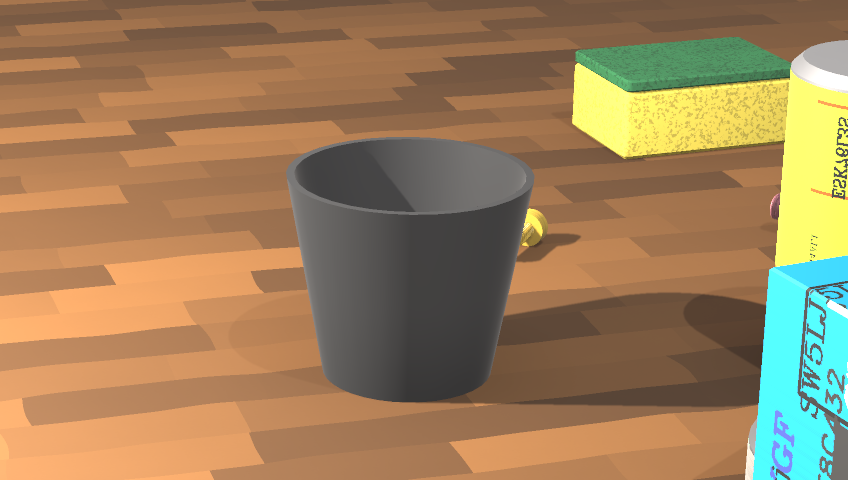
Question: the depth at the cup seen at (408, 270)? Roughly is fine.
Answer: 31 inches

Question: How far is the sponge seen at (681, 96) from where the picture was taken? Roughly is fine.
Answer: 43 inches

Question: closer to camera: pixel (480, 66) or pixel (392, 263)?
Answer: pixel (392, 263)

Question: please estimate depth for pixel (667, 61)
Roughly is fine.
Answer: 43 inches

